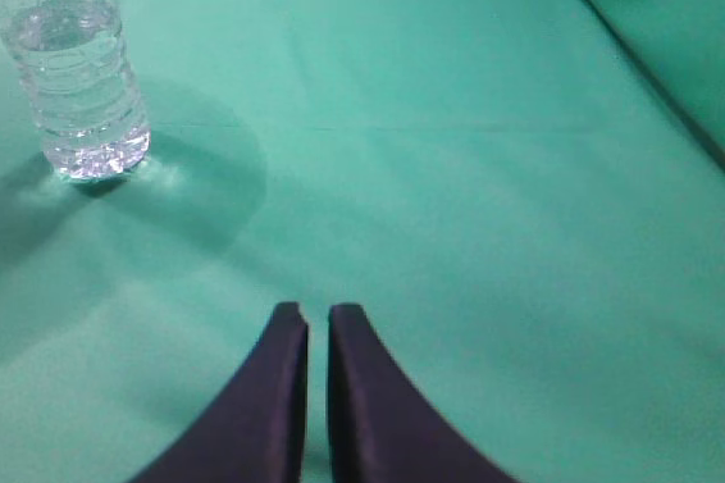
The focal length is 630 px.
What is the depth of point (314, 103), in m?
0.408
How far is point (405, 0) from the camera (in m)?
0.517
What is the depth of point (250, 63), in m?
0.449
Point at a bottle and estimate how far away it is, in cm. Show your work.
Location: (67, 41)
Endpoints: (2, 38), (118, 8)
Apparent span = √((118 − 2)² + (38 − 8)²) = 120 px
Physical span ≈ 5.2 cm
Depth = focal length × physical span ÷ apparent span = 630 × 5.2 ÷ 120 = 27.3 cm
